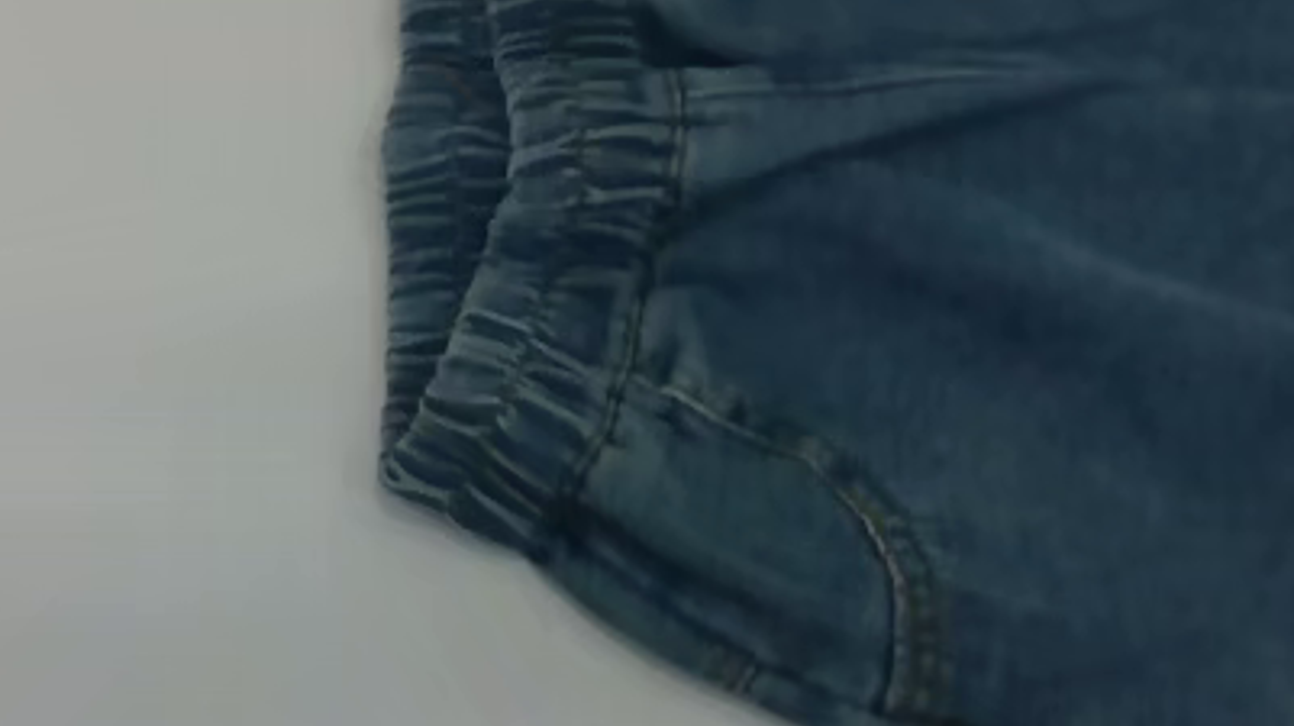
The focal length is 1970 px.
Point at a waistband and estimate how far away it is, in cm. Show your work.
Pixel: (530, 143)
Opposite edges: (385, 157), (672, 161)
Span in the image = sqrt((672 - 385)^2 + (161 - 157)^2) = 287 px
Real span: about 6.6 cm
Distance = focal length * real span / span in the image = 1970 * 6.6 / 287 = 45.3 cm
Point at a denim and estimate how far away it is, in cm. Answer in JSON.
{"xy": [989, 208], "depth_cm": 43.7}
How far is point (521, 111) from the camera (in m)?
0.444
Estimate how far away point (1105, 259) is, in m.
0.435
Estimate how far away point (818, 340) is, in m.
0.427
